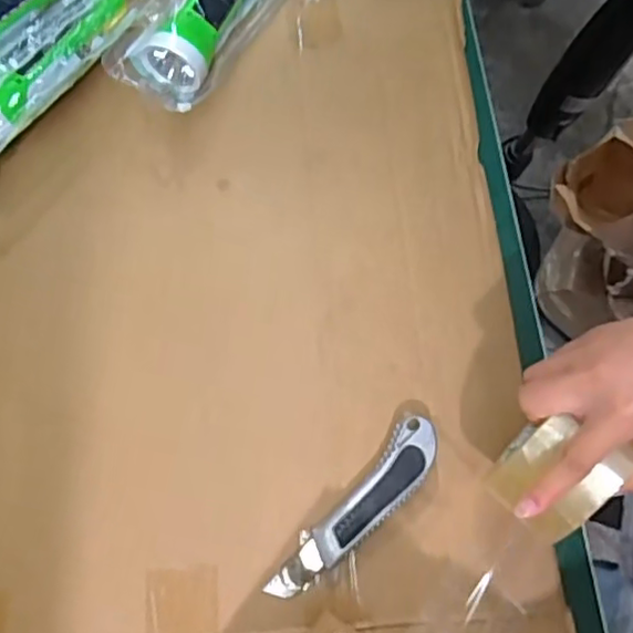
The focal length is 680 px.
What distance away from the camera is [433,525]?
50.6cm

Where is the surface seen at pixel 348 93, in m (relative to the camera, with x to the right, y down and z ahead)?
(0.027, -0.196, 0.588)

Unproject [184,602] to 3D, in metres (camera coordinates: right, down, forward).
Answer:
(-0.092, 0.195, 0.482)

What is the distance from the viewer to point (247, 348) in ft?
1.735

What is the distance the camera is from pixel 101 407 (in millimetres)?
518

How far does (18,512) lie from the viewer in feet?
1.628

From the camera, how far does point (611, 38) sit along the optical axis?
0.691 m

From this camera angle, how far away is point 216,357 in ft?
1.731

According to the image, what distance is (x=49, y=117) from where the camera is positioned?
0.540 m

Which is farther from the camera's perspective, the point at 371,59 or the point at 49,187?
the point at 371,59

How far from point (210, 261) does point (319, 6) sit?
26.0 centimetres

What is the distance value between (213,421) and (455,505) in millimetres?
187

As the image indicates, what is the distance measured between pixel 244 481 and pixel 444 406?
15.9cm

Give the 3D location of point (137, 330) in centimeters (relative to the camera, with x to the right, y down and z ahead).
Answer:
(-14.0, 1.0, 52.7)

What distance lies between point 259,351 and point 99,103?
0.243 meters

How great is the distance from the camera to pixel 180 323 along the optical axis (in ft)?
1.740

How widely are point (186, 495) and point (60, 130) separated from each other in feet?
1.006

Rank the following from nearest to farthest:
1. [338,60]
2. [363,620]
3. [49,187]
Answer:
[363,620]
[49,187]
[338,60]

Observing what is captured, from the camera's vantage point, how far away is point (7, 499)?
0.499 meters

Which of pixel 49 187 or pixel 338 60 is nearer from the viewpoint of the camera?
pixel 49 187

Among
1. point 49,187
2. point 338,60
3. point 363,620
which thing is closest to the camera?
point 363,620

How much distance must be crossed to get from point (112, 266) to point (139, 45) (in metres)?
0.179
